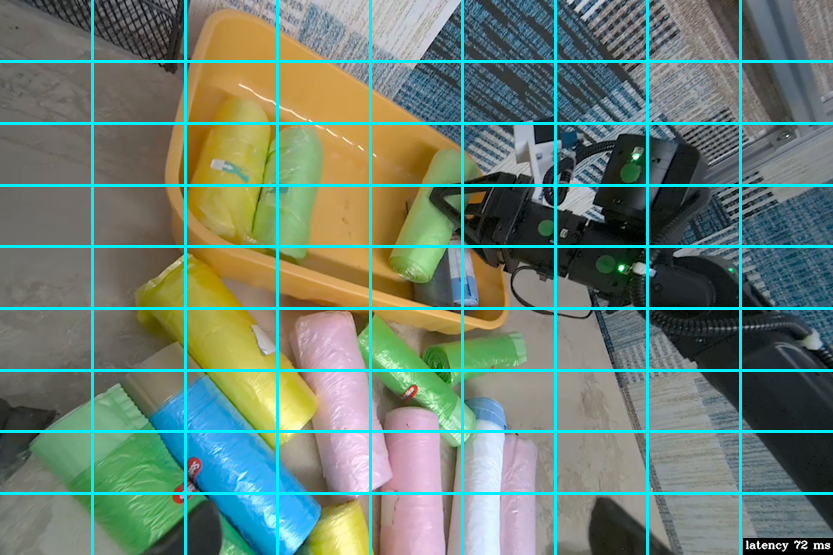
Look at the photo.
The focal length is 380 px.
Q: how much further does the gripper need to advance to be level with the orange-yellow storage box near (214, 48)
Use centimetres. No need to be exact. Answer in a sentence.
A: Along the gripper's pointing direction, the orange-yellow storage box near (214, 48) lies ahead of the fingertips by 32 centimeters.
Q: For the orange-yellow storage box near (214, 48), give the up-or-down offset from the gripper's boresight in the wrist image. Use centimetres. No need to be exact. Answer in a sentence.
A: The vertical component of the orange-yellow storage box near (214, 48)'s offset from the gripper axis, in the wrist image, is 12 centimeters up.
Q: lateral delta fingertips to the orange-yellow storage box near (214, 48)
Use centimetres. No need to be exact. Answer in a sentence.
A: Compared with the fingertips, the orange-yellow storage box near (214, 48) sits off to the side by 17 centimeters to the left.
